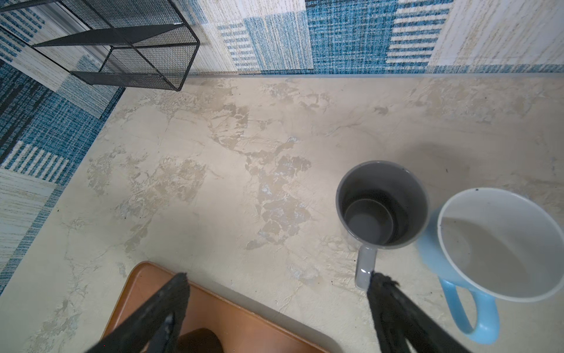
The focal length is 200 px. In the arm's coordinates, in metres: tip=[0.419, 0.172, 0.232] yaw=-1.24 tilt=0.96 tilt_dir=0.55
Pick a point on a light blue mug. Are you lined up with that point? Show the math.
Light blue mug: pixel (490, 243)
Going straight down, the gripper lands at: (321, 281)
Error right in the picture ~ 0.189 m
Error up in the picture ~ 0.034 m
Picture right, in the arm's axes = (cos(yaw), sin(yaw)) = (cos(-1.24), sin(-1.24)) = (0.325, -0.946)
Picture up, in the arm's axes = (-sin(yaw), cos(yaw)) = (0.946, 0.325)
Move = error right * picture right + error up * picture up = 0.189 * (0.325, -0.946) + 0.034 * (0.946, 0.325) = (0.094, -0.168) m
Goal = tip + move = (0.419, 0.172) + (0.094, -0.168) = (0.513, 0.004) m
Distance to move = sqrt(0.094**2 + (-0.168)**2) = 0.193 m
Lined up (within 0.02 m)? 0.193 >= 0.02, so no
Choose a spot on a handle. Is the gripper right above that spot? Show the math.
Handle: pixel (367, 253)
Going straight down, the gripper lands at: (321, 281)
Error right in the picture ~ 0.055 m
Error up in the picture ~ 0.024 m
Picture right, in the arm's axes = (cos(yaw), sin(yaw)) = (cos(-1.24), sin(-1.24)) = (0.325, -0.946)
Picture up, in the arm's axes = (-sin(yaw), cos(yaw)) = (0.946, 0.325)
Move = error right * picture right + error up * picture up = 0.055 * (0.325, -0.946) + 0.024 * (0.946, 0.325) = (0.041, -0.044) m
Goal = tip + move = (0.419, 0.172) + (0.041, -0.044) = (0.460, 0.128) m
Distance to move = sqrt(0.041**2 + (-0.044)**2) = 0.060 m
Lined up (within 0.02 m)? 0.060 >= 0.02, so no
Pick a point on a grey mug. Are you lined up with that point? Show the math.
Grey mug: pixel (382, 199)
Going straight down, the gripper lands at: (321, 281)
Error right in the picture ~ 0.096 m
Error up in the picture ~ 0.094 m
Picture right, in the arm's axes = (cos(yaw), sin(yaw)) = (cos(-1.24), sin(-1.24)) = (0.325, -0.946)
Picture up, in the arm's axes = (-sin(yaw), cos(yaw)) = (0.946, 0.325)
Move = error right * picture right + error up * picture up = 0.096 * (0.325, -0.946) + 0.094 * (0.946, 0.325) = (0.120, -0.060) m
Goal = tip + move = (0.419, 0.172) + (0.120, -0.060) = (0.539, 0.112) m
Distance to move = sqrt(0.120**2 + (-0.060)**2) = 0.134 m
Lined up (within 0.02 m)? 0.134 >= 0.02, so no
